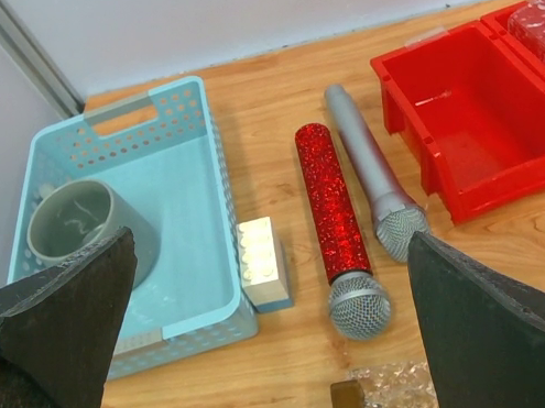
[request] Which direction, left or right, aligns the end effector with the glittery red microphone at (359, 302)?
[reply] Right.
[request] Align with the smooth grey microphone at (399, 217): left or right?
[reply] Right.
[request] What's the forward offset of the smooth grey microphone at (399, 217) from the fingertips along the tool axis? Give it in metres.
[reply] 0.156 m.
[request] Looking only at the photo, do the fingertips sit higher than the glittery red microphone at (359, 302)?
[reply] Yes.
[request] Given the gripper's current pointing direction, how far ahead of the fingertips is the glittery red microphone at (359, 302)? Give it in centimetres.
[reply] 8.1 cm.
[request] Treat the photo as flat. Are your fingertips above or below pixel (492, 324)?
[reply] Above.
